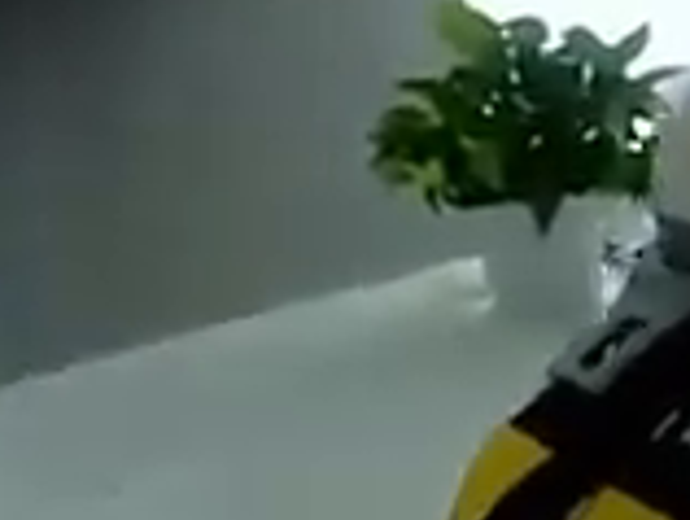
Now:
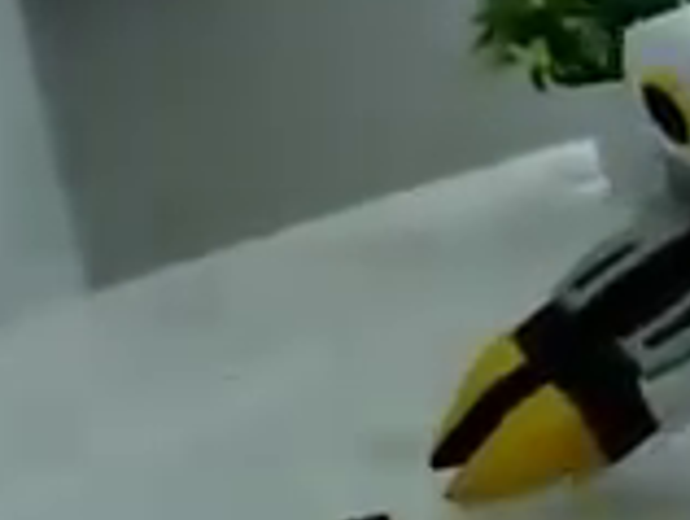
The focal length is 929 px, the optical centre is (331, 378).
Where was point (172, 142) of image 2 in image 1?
[73, 240]
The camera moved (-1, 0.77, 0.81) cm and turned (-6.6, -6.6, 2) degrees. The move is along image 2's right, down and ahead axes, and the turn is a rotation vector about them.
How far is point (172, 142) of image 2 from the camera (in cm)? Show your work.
In image 1: (73, 240)
Lens distortion: too large to triangulate
Estimated depth ~ 334.7 cm
